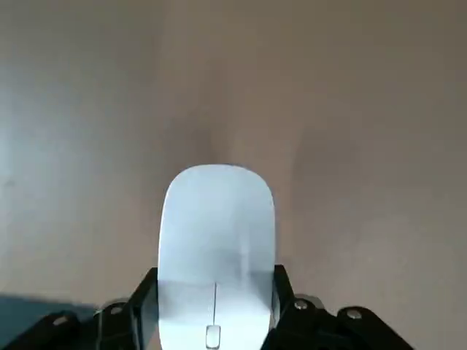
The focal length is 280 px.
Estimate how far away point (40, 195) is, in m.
0.25
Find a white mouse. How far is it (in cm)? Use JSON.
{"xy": [217, 238], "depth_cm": 14.0}
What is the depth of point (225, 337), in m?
0.14
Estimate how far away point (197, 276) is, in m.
0.14
